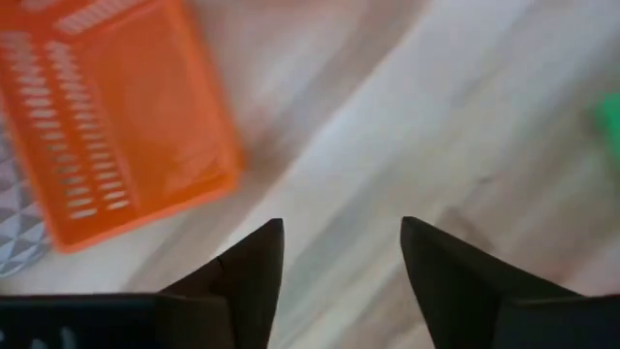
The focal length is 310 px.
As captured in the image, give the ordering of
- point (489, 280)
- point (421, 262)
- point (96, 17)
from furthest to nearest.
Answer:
point (96, 17), point (421, 262), point (489, 280)

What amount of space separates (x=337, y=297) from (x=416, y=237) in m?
0.133

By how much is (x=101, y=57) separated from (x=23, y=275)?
0.587 ft

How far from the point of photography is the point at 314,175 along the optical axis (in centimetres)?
20.5

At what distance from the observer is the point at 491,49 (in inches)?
7.30

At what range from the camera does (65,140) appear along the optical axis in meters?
0.194

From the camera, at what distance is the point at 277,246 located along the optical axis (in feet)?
0.297

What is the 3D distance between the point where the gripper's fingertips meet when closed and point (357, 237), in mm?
98

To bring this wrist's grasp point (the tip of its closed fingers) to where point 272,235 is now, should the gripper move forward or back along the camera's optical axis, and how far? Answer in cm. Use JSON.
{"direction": "back", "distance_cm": 2.0}

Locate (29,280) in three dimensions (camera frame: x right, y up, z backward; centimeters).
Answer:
(-22.0, -8.0, -24.1)

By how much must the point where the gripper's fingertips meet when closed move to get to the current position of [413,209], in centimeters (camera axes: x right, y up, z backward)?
(5.3, -0.1, -8.8)

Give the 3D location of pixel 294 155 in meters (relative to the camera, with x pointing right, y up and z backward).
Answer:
(-0.012, 0.015, -0.206)

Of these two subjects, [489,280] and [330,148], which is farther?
[330,148]

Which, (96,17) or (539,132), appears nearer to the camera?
(539,132)

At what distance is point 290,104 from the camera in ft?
0.669

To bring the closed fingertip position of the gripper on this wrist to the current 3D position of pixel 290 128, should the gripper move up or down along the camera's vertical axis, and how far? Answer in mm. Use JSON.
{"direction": "up", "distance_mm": 51}

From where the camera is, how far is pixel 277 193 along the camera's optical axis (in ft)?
0.685

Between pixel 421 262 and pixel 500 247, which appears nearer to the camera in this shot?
pixel 421 262

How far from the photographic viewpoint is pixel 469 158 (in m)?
0.191

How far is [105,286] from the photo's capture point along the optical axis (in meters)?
0.232

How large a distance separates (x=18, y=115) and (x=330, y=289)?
0.695 feet

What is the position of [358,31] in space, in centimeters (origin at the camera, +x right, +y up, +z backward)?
(2.9, 9.1, -19.5)

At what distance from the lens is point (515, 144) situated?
0.187 meters

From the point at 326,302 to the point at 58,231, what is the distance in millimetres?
164

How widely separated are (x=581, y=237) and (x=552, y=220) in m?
0.019

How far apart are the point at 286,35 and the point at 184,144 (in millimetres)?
100

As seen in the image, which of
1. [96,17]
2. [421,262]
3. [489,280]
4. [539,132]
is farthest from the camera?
[96,17]
